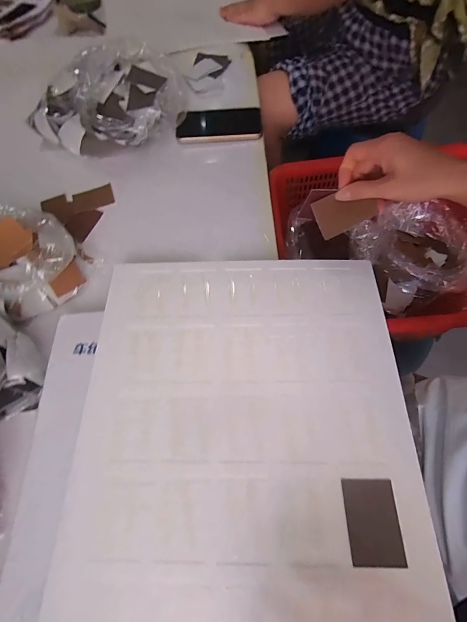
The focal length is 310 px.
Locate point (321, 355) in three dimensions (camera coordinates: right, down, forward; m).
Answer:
(0.103, 0.052, 0.358)

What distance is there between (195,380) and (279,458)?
0.400ft

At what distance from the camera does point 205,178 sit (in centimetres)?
54.3

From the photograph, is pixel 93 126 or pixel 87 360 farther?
pixel 93 126

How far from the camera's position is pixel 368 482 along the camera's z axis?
0.986 feet

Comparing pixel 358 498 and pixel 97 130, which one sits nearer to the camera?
pixel 358 498

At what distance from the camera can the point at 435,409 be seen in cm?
35.9

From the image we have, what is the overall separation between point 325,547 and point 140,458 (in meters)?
0.20

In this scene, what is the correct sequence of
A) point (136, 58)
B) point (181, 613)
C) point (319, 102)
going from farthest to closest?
point (319, 102) → point (136, 58) → point (181, 613)

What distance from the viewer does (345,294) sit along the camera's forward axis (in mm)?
391

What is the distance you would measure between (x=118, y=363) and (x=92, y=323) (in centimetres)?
7.0

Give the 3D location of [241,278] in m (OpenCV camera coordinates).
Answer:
(0.011, -0.044, 0.407)

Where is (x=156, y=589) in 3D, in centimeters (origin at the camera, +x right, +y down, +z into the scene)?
(-6.9, 24.7, 27.1)

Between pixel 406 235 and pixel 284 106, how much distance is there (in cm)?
39.7

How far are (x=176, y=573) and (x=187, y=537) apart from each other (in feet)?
0.09

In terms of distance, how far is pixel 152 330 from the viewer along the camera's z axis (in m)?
0.38

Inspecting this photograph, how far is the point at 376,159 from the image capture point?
0.34 m

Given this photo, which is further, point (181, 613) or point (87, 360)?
point (87, 360)

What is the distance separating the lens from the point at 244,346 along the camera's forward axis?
36.7cm

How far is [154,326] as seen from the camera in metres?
0.39

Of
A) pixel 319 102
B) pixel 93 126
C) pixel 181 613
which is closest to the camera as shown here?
pixel 181 613

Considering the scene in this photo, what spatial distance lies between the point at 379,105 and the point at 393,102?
32 millimetres

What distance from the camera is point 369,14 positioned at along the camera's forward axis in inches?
24.94
